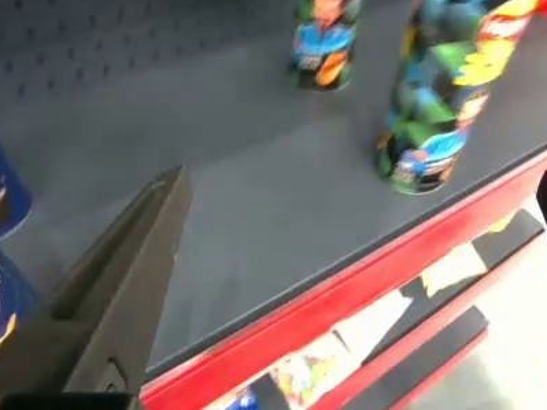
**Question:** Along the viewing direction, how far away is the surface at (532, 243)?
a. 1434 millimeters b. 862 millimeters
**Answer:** b. 862 millimeters

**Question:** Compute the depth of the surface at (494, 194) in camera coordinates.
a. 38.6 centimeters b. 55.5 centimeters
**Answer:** a. 38.6 centimeters

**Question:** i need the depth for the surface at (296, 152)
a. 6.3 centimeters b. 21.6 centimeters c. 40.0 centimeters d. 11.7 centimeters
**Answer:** c. 40.0 centimeters

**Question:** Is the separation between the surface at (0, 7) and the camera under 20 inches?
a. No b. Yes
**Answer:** b. Yes

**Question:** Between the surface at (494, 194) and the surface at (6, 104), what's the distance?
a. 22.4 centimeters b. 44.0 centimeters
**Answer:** b. 44.0 centimeters

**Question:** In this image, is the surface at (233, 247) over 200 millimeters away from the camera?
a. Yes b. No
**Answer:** a. Yes

